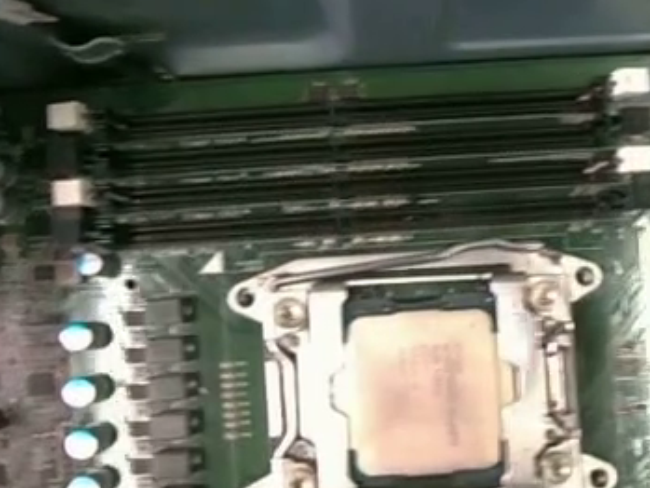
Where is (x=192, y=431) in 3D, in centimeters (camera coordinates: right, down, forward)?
(-3.6, 5.1, 20.4)

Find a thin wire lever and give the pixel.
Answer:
(416, 257)

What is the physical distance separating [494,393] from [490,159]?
6.5cm

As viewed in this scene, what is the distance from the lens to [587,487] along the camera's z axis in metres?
0.193

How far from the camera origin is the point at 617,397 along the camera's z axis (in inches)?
7.73

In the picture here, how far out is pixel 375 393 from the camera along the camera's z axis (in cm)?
19.5

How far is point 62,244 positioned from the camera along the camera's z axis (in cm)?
21.3

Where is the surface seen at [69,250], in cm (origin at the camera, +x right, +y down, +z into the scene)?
(-6.9, 0.2, 21.1)

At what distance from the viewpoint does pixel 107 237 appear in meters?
0.204

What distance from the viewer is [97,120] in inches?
8.12

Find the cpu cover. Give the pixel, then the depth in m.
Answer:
(298, 375), 0.200 m

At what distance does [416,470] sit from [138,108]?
0.412 feet

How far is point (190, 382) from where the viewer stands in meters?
0.205

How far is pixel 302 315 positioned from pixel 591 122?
0.313ft

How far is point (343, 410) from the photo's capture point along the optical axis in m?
0.196

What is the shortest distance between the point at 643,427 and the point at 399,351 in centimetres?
7.2

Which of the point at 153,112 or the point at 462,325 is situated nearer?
the point at 462,325
